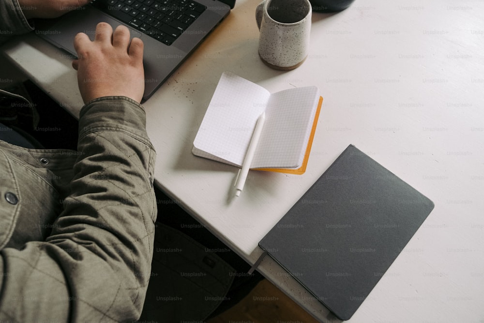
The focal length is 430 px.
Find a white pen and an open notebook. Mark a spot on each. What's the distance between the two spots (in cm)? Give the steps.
White pen: at (249, 155), depth ≈ 64.9 cm
Open notebook: at (243, 120), depth ≈ 67.7 cm
Gap in the image plane ≈ 5.5 cm
Depth gap = 67.7 - 64.9 = 2.8 cm
Total distance = √(gap in the image plane² + depth gap²) = √(5.5² + 2.8²) = 6.2 cm
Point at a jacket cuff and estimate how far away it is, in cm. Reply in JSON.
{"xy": [113, 117], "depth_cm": 62.5}
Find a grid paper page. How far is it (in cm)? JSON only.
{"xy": [231, 119], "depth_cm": 67.3}
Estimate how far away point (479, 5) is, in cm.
80.5
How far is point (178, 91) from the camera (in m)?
0.715
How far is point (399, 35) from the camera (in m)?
0.778
